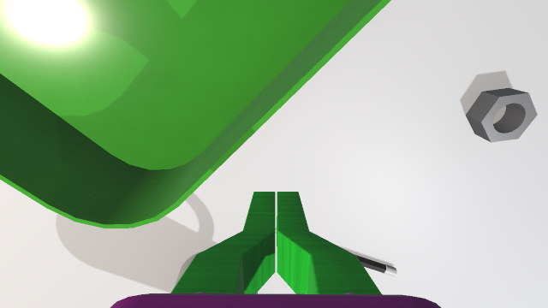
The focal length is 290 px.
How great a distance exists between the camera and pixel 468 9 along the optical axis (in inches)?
7.06

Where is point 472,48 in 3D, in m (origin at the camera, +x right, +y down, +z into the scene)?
(0.131, -0.070, 0.189)

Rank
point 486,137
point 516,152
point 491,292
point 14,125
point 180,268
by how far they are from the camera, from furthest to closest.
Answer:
point 491,292, point 180,268, point 516,152, point 486,137, point 14,125

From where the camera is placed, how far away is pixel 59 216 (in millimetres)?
234

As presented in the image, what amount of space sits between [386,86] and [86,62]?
0.654 ft

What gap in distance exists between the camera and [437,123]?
0.210 metres

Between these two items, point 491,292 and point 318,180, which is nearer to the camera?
point 318,180

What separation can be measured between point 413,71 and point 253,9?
0.372 ft

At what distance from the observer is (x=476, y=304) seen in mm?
289

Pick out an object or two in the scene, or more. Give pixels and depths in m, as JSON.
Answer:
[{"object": "nut", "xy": [510, 118], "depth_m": 0.202}]

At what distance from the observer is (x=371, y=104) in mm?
203

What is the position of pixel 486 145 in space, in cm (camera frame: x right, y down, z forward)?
(16.2, -0.7, 21.7)

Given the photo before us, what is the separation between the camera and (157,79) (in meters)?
0.189

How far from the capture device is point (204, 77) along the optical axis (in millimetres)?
189

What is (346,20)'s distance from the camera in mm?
142

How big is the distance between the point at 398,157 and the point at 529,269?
188mm

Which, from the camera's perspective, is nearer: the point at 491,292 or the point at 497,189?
the point at 497,189

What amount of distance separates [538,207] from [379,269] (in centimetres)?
14.2
